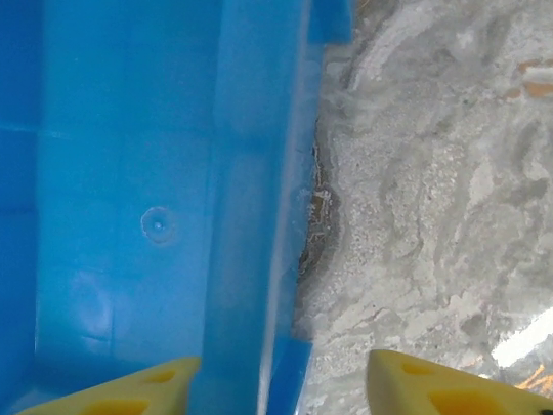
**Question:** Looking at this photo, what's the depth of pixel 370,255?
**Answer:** ~16.4 cm

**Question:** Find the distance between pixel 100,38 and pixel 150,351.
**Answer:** ~14.5 cm

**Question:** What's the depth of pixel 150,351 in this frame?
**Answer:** ~18.8 cm

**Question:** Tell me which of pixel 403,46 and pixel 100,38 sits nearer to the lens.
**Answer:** pixel 403,46

